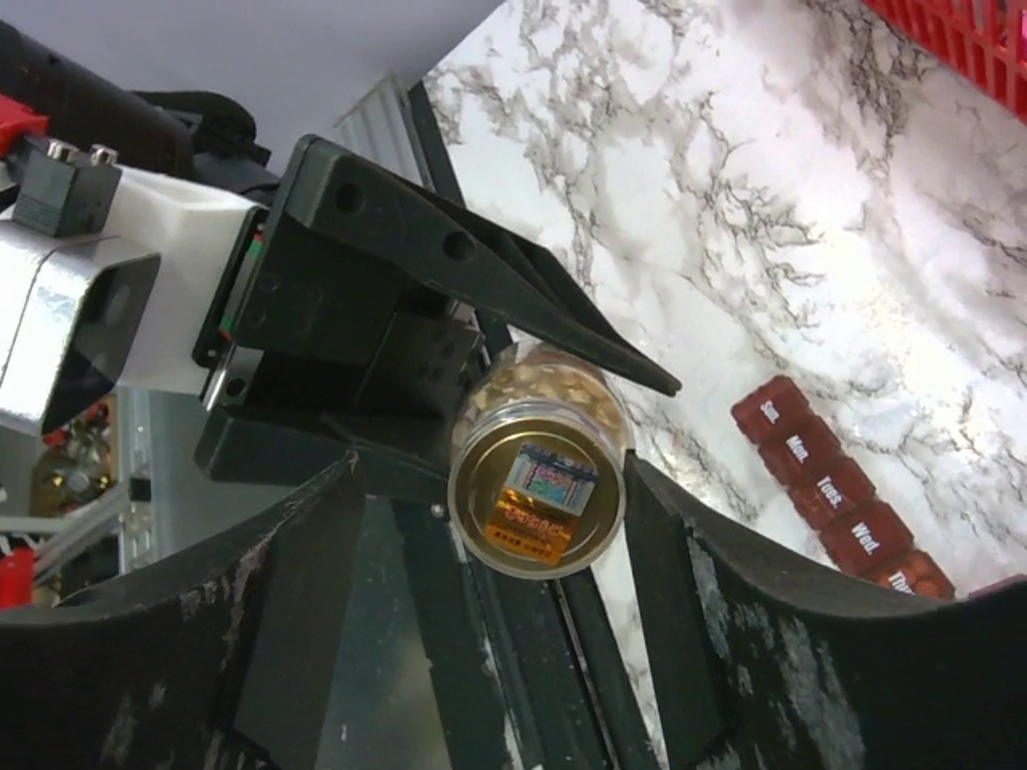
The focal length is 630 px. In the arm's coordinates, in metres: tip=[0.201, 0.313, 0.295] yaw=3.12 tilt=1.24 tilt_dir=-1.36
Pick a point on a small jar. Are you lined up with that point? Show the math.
Small jar: at (543, 429)
Where the gripper would land if lowered straight down: (492, 471)
Offset right in the picture ~ 0.018 m
Offset up in the picture ~ 0.006 m
Picture right, in the arm's axes = (cos(yaw), sin(yaw)) = (cos(3.12), sin(3.12)) = (-1.000, 0.022)
Picture up, in the arm's axes = (-sin(yaw), cos(yaw)) = (-0.022, -1.000)
Move = offset right * picture right + offset up * picture up = 0.018 * (-1.000, 0.022) + 0.006 * (-0.022, -1.000) = (-0.018, -0.006) m
New position = tip + move = (0.201, 0.313) + (-0.018, -0.006) = (0.183, 0.307) m
Distance to move = sqrt((-0.018)**2 + (-0.006)**2) = 0.019 m
Lined up (within 0.02 m)? 0.019 < 0.02, so yes
